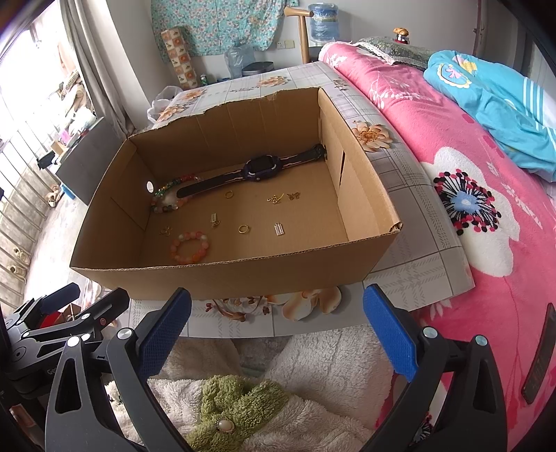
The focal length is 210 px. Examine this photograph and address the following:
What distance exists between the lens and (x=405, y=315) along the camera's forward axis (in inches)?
2.92

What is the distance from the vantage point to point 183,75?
1472 millimetres

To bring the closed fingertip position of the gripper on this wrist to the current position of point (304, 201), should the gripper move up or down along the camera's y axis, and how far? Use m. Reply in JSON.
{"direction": "up", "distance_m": 0.073}

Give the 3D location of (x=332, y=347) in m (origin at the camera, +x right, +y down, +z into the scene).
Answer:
(0.070, 0.143, 0.226)

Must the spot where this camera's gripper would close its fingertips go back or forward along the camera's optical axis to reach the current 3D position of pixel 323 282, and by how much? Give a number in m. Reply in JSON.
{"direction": "forward", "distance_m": 0.062}

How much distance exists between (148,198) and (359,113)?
419mm

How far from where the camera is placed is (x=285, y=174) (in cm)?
30.6

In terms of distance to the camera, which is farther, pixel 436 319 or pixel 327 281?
pixel 436 319

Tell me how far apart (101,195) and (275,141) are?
254 millimetres

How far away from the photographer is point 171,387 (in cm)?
18.6

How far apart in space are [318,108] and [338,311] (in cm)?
25.6

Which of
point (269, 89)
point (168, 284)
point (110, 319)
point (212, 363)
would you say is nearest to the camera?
point (110, 319)

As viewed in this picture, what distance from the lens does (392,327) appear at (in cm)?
7.2

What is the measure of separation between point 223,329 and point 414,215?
0.26 metres

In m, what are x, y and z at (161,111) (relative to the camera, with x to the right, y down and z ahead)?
(-0.925, -0.971, 1.370)

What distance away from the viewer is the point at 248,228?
266 mm

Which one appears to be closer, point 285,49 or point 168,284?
point 168,284

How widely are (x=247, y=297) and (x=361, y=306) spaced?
12.3 cm

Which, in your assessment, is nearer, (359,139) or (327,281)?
(327,281)

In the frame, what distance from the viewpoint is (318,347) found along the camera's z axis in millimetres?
240

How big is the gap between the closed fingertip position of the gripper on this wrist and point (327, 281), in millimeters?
77

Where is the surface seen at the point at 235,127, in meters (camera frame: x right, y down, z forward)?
(-0.055, -0.144, 0.271)

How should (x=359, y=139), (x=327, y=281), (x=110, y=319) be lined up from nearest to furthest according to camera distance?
(x=110, y=319) < (x=327, y=281) < (x=359, y=139)

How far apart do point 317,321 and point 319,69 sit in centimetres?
69.4

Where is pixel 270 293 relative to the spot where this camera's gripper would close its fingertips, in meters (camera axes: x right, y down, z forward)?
(-0.006, 0.030, 0.086)

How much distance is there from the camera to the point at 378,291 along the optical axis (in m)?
0.09

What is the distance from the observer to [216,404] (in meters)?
0.17
